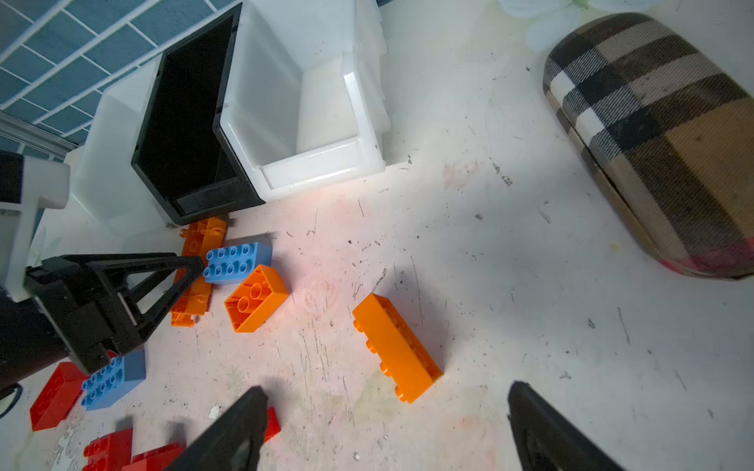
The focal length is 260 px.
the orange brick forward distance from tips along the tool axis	0.058m.
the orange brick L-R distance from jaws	Right by 0.008m.
